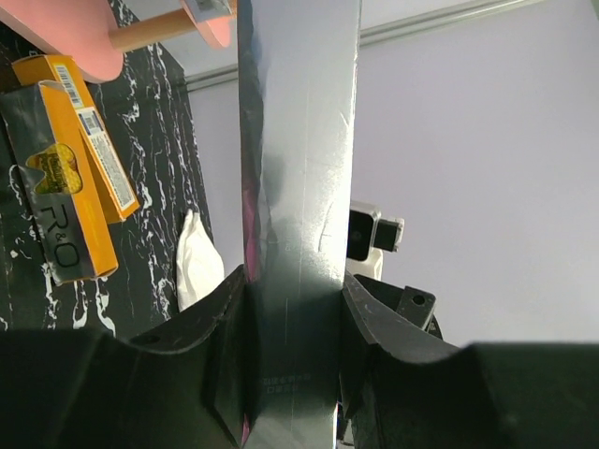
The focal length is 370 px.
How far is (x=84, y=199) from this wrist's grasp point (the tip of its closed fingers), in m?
0.304

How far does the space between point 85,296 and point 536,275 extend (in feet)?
2.777

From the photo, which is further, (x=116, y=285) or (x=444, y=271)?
(x=444, y=271)

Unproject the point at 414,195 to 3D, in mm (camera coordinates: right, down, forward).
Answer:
(258, -73, 831)

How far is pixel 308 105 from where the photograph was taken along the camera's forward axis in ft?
0.332

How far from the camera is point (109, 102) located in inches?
20.72

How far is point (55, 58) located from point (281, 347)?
0.420m

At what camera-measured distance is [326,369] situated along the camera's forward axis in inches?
4.48

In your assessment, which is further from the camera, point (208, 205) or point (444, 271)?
point (208, 205)

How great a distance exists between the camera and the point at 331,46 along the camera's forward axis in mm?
99

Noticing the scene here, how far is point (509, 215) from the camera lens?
2.632 feet

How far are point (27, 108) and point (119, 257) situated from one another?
0.205m

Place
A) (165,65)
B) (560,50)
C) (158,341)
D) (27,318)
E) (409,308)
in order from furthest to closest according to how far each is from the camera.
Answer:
(560,50), (165,65), (27,318), (409,308), (158,341)

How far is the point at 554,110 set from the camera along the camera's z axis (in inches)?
31.69

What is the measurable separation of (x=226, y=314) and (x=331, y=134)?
0.188 feet

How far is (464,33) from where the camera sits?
2.757 ft

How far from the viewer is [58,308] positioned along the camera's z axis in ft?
1.186

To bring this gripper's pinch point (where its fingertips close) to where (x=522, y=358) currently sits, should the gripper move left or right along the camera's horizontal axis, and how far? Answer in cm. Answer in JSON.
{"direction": "right", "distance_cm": 2.2}

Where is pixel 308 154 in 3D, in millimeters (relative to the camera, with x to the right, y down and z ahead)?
(2, -21, 104)

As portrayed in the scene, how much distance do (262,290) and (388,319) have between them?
38mm

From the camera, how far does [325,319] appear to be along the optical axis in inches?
4.41

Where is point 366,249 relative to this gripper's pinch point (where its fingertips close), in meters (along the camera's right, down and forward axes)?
(0.054, -0.002, 0.141)

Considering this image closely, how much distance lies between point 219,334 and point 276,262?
3.3 cm

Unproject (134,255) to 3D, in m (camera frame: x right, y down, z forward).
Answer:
(-0.233, 0.039, 0.508)

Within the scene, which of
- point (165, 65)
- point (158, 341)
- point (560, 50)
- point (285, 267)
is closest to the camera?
point (158, 341)

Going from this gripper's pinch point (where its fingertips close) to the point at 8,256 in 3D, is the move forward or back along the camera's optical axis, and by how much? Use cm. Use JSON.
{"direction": "forward", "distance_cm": 17.1}

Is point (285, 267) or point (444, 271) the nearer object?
point (285, 267)
